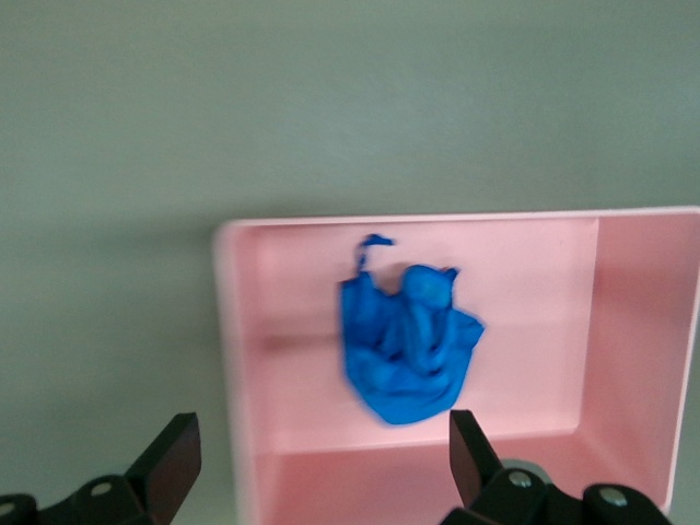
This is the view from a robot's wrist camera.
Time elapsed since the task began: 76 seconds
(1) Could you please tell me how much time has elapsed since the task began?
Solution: 76 seconds
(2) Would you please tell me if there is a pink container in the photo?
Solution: Yes, there is a pink container in the photo.
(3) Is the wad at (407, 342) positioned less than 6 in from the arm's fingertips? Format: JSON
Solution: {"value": false}
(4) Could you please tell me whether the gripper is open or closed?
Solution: The gripper is open.
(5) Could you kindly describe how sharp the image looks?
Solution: Slightly blurry
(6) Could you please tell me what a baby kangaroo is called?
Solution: A joey
